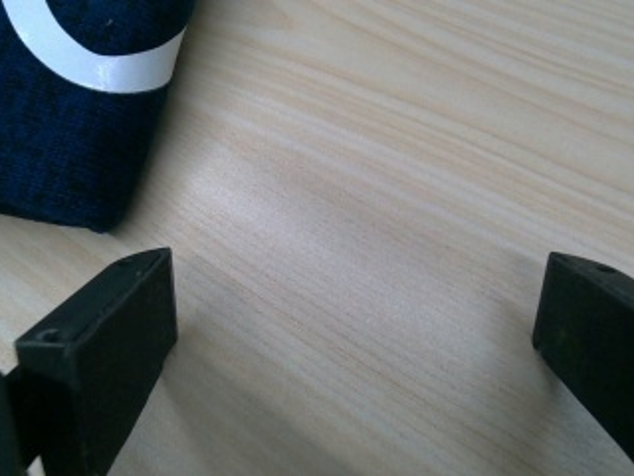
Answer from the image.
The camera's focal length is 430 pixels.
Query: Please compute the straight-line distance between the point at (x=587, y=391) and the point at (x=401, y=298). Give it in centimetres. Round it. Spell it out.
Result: five centimetres
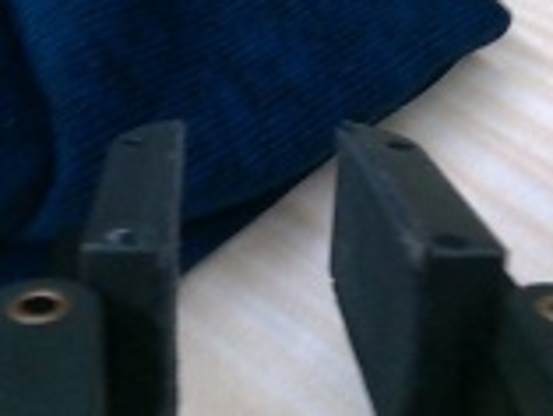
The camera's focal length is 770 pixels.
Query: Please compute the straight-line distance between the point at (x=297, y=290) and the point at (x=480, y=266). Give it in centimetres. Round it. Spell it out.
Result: ten centimetres
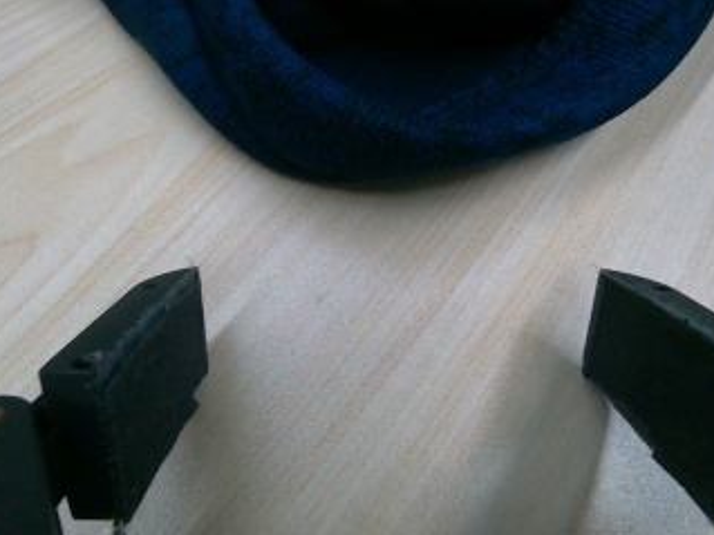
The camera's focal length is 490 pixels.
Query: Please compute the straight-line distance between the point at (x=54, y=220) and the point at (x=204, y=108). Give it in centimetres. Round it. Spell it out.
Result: five centimetres
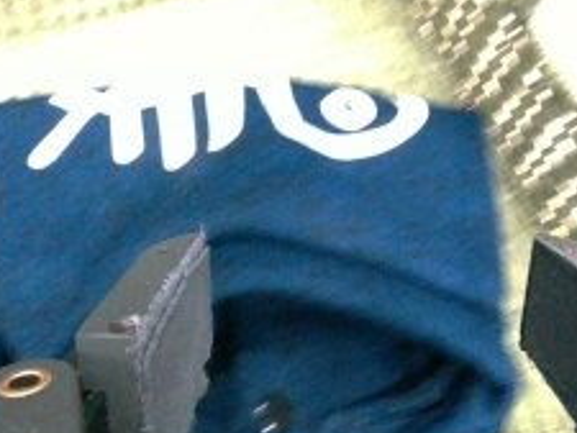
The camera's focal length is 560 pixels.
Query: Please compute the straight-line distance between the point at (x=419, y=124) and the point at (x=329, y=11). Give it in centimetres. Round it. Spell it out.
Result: eleven centimetres
